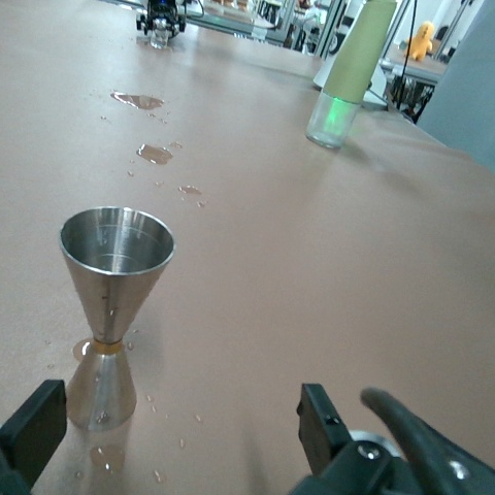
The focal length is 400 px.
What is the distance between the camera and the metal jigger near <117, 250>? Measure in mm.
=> 188 mm
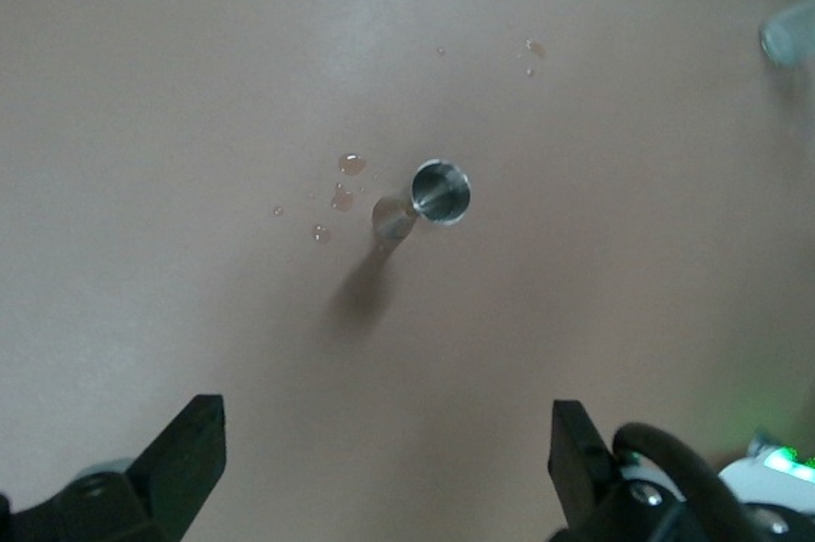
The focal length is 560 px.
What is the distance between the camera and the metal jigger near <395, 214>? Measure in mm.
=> 523 mm
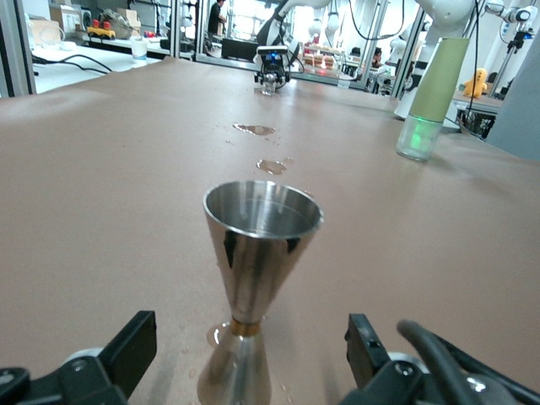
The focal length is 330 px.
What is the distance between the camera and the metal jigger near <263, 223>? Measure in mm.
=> 150 mm
